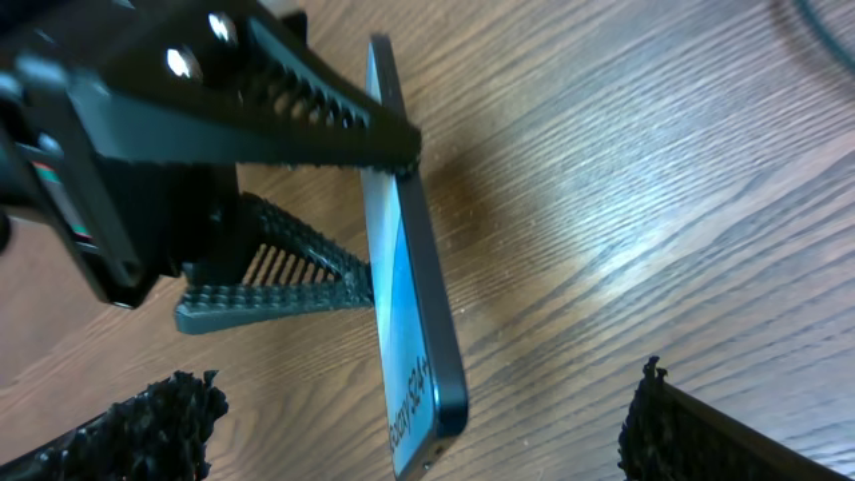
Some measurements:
Operator: How far should the end effector advance along its axis to be level with the phone (mm)?
Robot: 14
